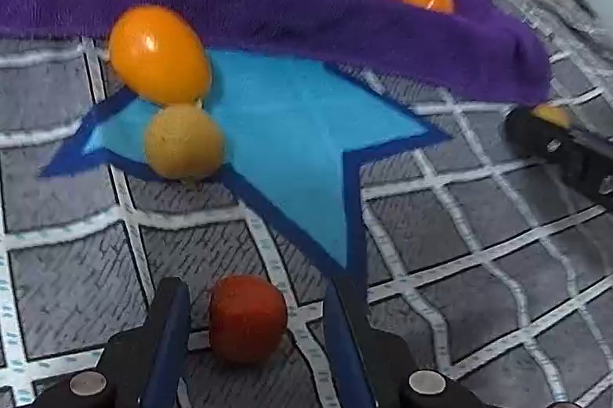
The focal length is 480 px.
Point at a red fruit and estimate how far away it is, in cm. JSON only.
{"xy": [246, 319], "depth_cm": 11.3}
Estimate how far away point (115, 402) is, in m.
0.073
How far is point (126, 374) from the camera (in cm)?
8.0
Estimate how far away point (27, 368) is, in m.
0.104
